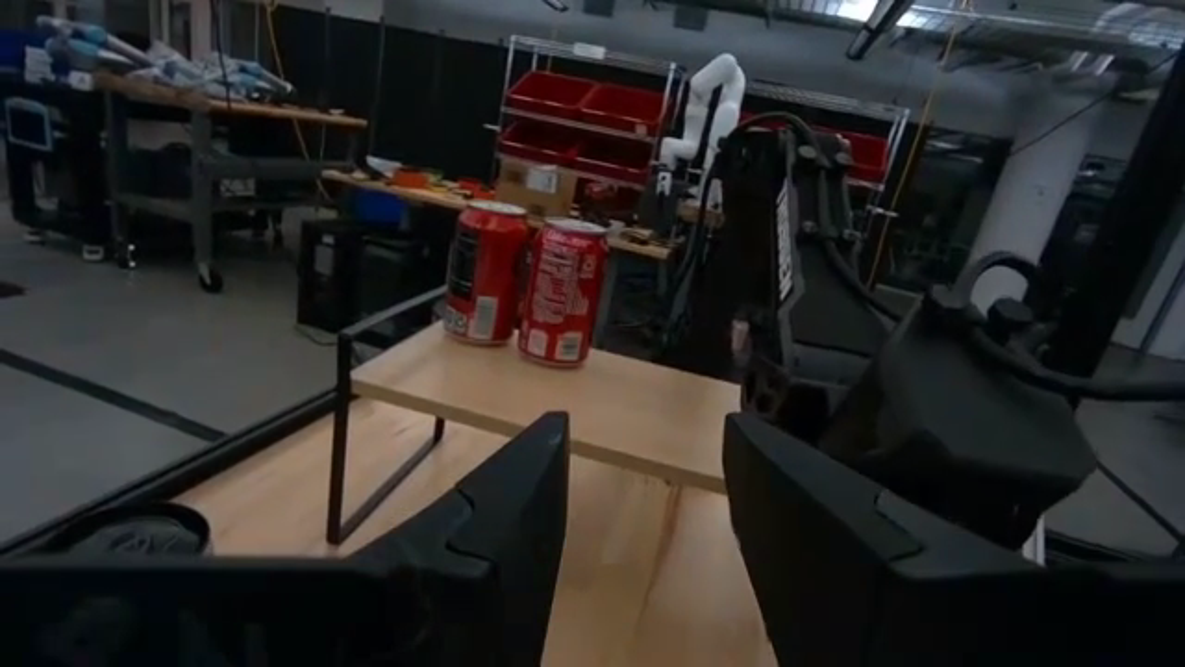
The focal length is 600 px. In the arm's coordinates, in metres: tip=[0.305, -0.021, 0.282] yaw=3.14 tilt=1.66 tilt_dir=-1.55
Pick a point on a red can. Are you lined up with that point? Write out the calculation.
Red can: at (569, 249)
Spot straight below the gripper: below the image
Offset right in the image ≈ -0.030 m
Offset up in the image ≈ 0.394 m
Image right, in the arm's axes = (cos(yaw), sin(yaw)) = (cos(3.14), sin(3.14)) = (-1.000, 0.002)
Image up, in the arm's axes = (-sin(yaw), cos(yaw)) = (-0.002, -1.000)
Move = offset right · image right + offset up · image up = -0.030 · (-1.000, 0.002) + 0.394 · (-0.002, -1.000) = (0.029, -0.394) m
Goal = tip + move = (0.305, -0.021) + (0.029, -0.394) = (0.334, -0.415) m
Length of the move = √(0.029² + (-0.394)²) = 0.395 m
Lined up (within 0.02 m)? 0.395 ≥ 0.02, so no
